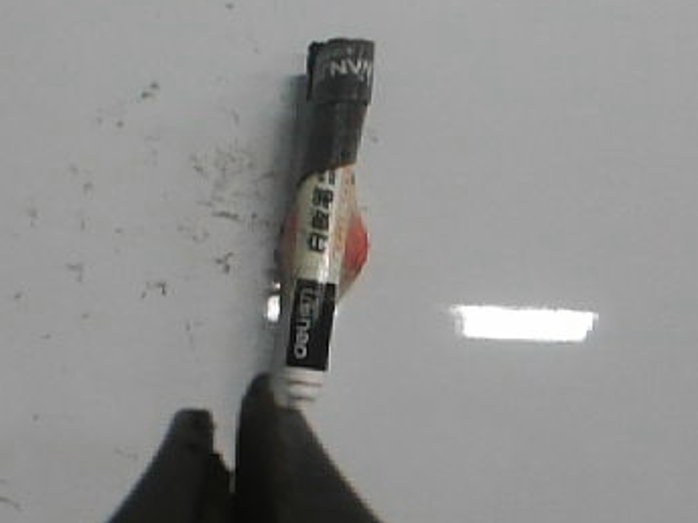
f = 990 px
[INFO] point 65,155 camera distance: 33.3 cm
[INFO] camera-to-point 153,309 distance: 33.3 cm
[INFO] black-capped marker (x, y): 321,217
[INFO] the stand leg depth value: Not visible
